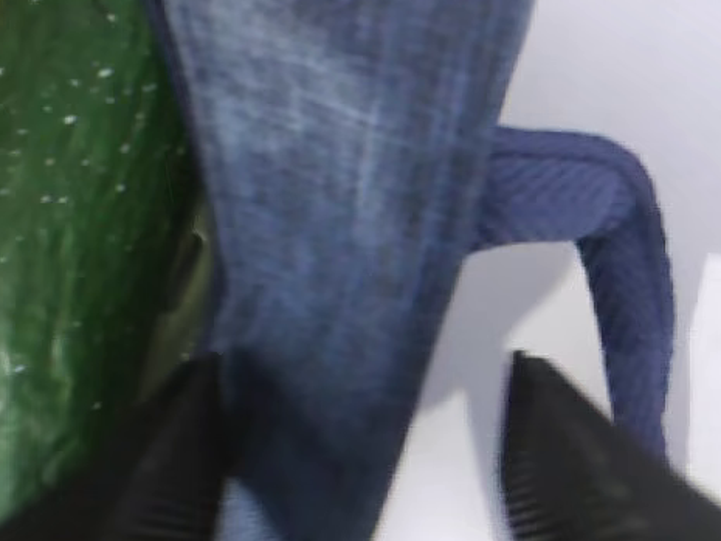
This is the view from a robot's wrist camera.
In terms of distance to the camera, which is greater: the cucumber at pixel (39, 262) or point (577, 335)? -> Point (577, 335).
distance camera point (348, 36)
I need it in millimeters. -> 91 mm.
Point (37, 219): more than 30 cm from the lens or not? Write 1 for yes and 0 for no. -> 0
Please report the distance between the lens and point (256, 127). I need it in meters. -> 0.098 m.
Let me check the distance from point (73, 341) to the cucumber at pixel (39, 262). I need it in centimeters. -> 1.3 cm.
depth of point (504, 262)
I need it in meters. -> 0.188 m.
